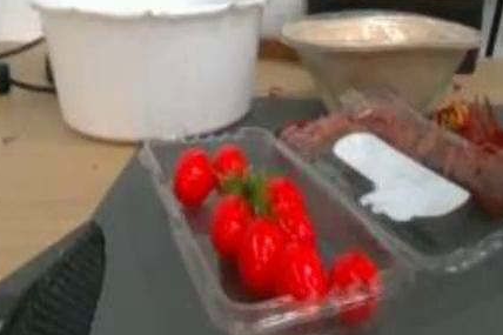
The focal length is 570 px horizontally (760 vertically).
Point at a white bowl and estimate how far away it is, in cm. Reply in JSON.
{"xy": [148, 54], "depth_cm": 45.6}
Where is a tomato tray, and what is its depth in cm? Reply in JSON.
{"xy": [261, 250], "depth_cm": 28.7}
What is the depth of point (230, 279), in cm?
30.1
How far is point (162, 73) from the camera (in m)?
0.465
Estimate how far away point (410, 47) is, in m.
0.487
